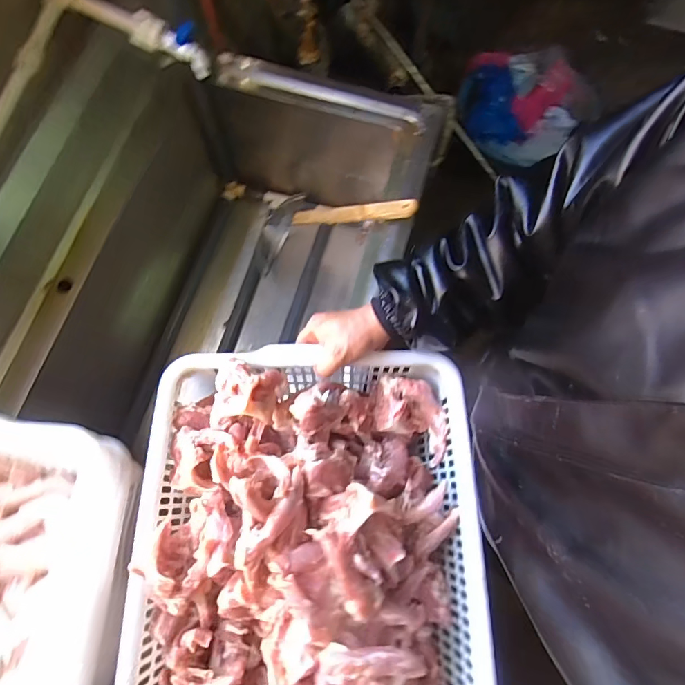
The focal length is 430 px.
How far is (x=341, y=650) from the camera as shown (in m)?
0.431

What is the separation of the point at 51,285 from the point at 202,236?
1.635ft

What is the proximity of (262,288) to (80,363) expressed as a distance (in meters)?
0.486

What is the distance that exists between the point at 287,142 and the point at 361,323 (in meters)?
0.802

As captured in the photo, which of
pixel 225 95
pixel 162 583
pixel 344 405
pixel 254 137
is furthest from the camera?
pixel 254 137

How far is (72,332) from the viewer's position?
103.8 centimetres

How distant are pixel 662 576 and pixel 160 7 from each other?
1186mm

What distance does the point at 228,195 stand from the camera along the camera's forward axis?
130.4 centimetres

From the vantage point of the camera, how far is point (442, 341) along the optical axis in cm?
52.0

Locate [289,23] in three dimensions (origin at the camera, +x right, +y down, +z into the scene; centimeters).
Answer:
(-13.0, -78.9, 105.8)

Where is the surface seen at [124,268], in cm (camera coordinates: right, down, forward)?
(-57.6, -19.5, 113.0)

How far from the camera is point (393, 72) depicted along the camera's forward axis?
151.8 cm

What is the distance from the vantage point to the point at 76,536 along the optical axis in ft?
1.911

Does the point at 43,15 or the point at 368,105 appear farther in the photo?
the point at 368,105

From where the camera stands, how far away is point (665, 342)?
21.1cm

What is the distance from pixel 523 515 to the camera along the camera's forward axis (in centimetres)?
33.3

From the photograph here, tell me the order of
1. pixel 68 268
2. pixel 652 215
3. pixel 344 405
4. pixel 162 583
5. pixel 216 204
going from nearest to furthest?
pixel 652 215 < pixel 162 583 < pixel 344 405 < pixel 68 268 < pixel 216 204

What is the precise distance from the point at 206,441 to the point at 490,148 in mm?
1480

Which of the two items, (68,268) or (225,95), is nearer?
(68,268)

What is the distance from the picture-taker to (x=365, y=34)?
1.355 m

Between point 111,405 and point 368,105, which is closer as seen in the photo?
point 368,105

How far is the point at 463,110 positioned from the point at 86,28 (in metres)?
1.130

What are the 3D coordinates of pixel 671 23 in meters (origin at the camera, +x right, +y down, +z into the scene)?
(1.300, -1.260, 1.696)
